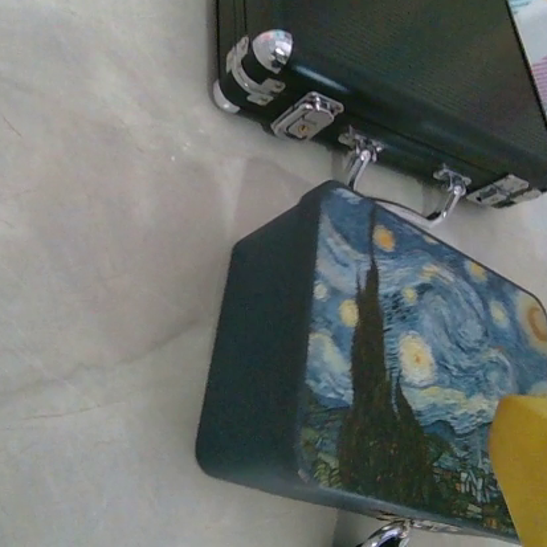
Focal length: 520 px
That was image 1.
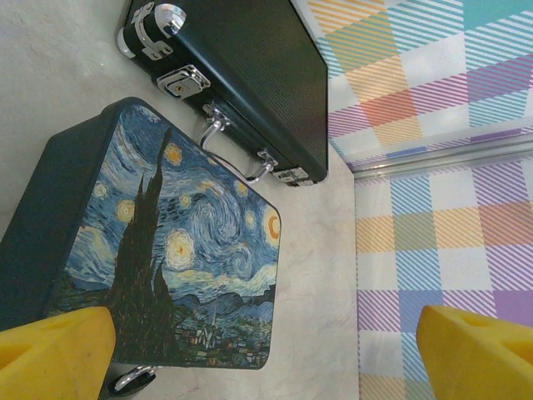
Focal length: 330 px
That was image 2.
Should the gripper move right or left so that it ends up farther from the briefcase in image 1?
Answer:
left
